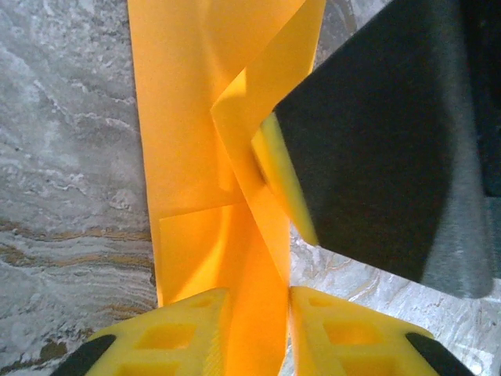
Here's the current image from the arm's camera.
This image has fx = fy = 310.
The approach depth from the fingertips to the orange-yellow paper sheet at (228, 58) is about 2.1 inches.
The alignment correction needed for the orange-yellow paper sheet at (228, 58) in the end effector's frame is 0.4 inches left and 2.6 inches up.
